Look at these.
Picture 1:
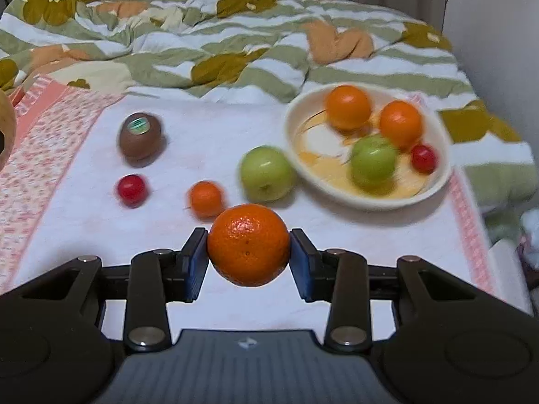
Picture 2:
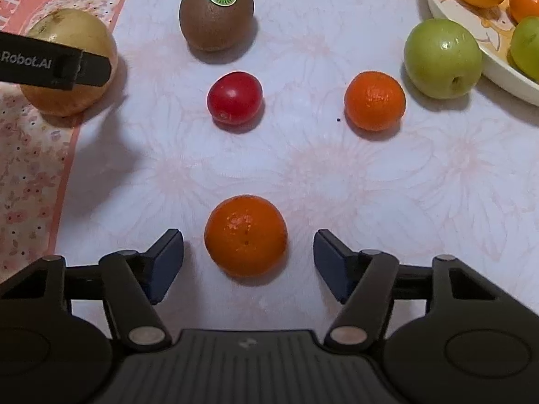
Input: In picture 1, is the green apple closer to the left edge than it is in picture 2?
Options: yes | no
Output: yes
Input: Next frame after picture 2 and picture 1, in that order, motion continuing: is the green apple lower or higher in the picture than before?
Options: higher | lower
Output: lower
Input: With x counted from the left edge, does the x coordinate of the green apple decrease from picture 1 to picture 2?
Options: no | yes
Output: no
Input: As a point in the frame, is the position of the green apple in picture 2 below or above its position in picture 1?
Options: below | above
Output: above
